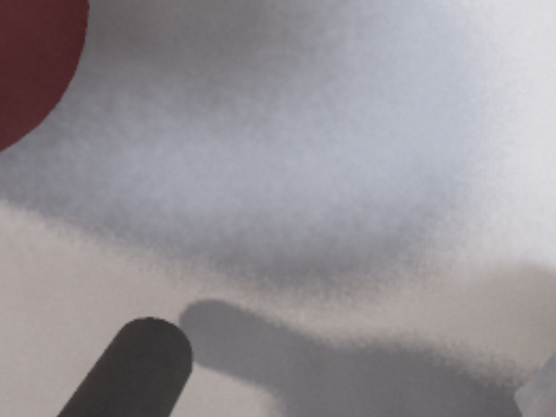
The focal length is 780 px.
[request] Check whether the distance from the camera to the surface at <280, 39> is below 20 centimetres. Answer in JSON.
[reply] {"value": true}
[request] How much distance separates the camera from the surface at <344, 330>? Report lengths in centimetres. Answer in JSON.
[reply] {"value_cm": 11.5}
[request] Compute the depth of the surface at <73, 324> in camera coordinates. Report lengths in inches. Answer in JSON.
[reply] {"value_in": 4.8}
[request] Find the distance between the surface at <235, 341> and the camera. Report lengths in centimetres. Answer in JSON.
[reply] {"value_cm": 11.9}
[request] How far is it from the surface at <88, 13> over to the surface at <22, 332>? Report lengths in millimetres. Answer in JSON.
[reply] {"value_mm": 49}
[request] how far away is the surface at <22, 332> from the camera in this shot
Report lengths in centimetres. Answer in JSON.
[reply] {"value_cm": 12.5}
